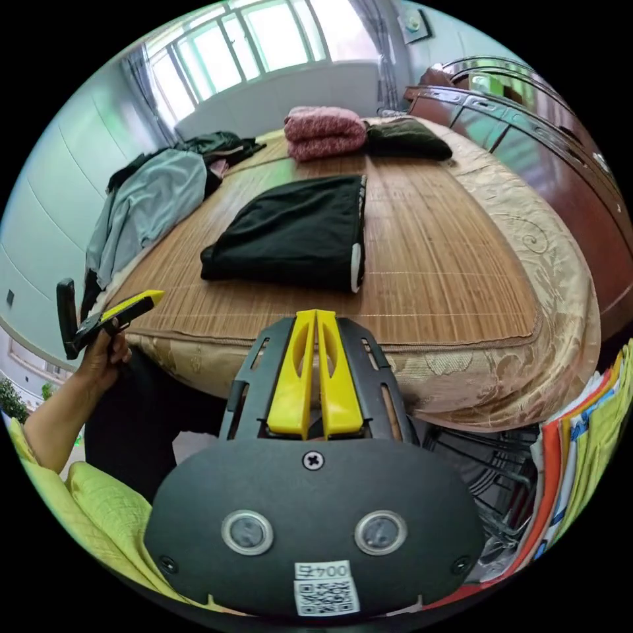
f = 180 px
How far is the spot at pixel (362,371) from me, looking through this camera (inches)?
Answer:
It's 3in away.
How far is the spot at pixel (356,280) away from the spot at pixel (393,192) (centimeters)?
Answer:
The distance is about 31cm.
